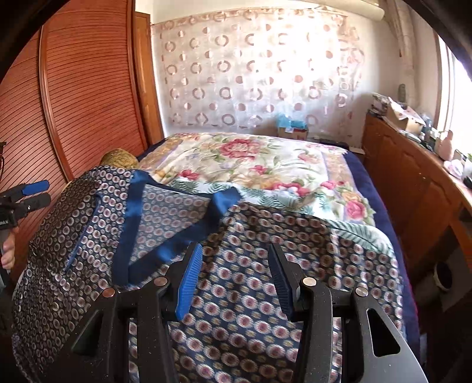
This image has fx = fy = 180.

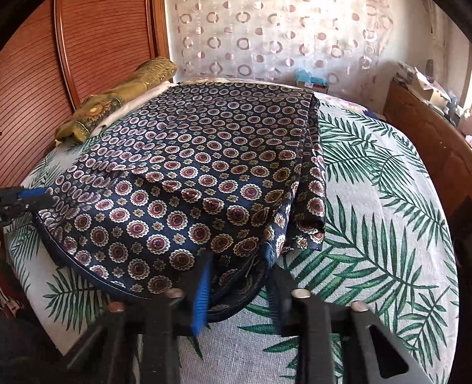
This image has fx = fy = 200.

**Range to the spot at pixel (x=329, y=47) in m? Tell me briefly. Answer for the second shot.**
Looks like 1.34 m.

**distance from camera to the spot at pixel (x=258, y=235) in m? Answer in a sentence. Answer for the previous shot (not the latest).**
The depth is 0.25 m.

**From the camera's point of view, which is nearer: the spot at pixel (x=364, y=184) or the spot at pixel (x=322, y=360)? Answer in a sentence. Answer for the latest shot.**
The spot at pixel (x=322, y=360) is in front.

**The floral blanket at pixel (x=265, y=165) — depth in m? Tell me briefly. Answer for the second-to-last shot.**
0.95 m from the camera.

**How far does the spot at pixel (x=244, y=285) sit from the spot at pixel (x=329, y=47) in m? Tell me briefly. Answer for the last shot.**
roughly 2.08 m

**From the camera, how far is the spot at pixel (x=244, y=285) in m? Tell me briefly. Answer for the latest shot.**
About 0.09 m from the camera.

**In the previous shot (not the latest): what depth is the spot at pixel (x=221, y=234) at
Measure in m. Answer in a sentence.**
It's about 0.25 m away.

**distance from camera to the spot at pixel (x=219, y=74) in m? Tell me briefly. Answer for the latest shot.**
About 1.88 m.

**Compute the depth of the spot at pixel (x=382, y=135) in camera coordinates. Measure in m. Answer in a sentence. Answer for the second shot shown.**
The camera is 0.23 m from the spot at pixel (x=382, y=135).

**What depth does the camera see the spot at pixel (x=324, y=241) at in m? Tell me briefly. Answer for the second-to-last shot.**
Roughly 0.23 m.

